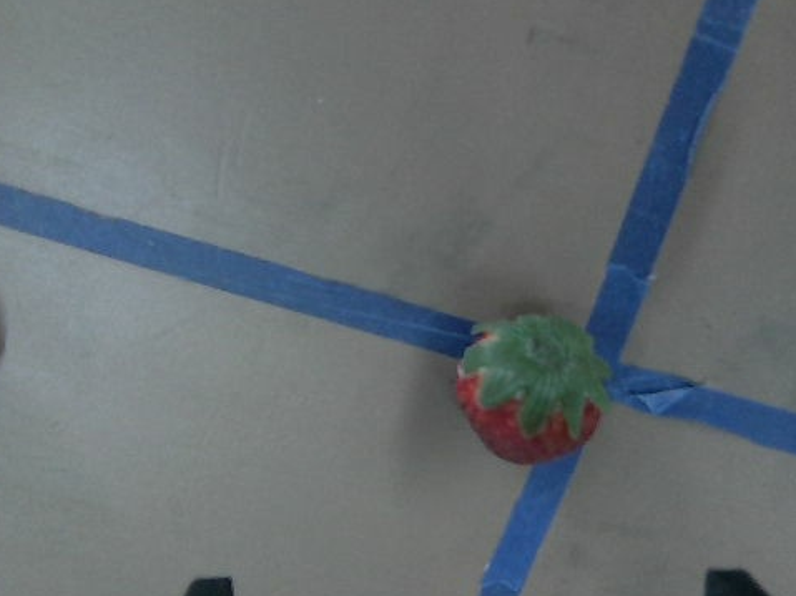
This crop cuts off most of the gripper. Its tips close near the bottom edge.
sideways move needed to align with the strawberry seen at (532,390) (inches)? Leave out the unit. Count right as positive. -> +0.5
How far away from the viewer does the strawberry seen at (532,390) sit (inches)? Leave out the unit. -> 6.0
